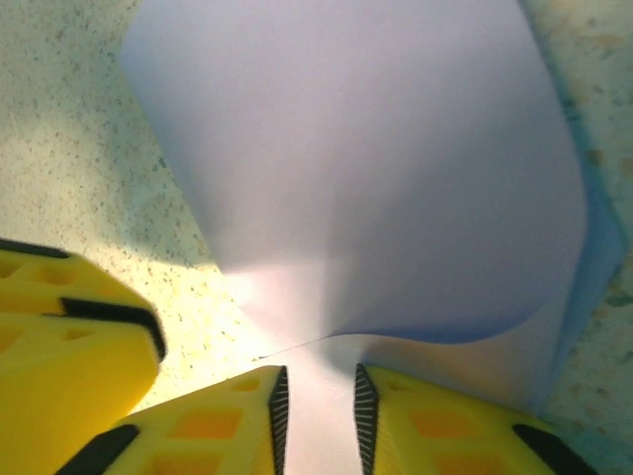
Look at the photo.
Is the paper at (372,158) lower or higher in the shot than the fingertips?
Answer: higher
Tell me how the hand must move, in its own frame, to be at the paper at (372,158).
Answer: 0.9 cm to the right, then 5.3 cm up, then 0.8 cm forward
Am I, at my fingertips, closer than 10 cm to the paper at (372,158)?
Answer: yes
